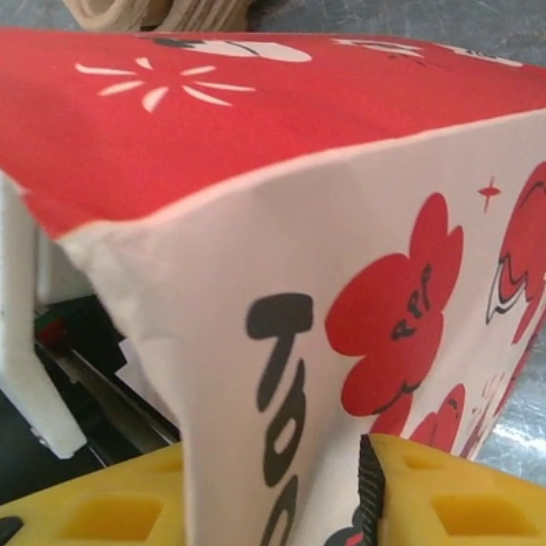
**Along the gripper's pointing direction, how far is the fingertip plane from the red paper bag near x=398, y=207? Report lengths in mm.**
10

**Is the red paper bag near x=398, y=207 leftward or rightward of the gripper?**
right

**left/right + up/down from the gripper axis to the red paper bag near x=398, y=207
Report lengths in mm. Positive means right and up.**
16, 43

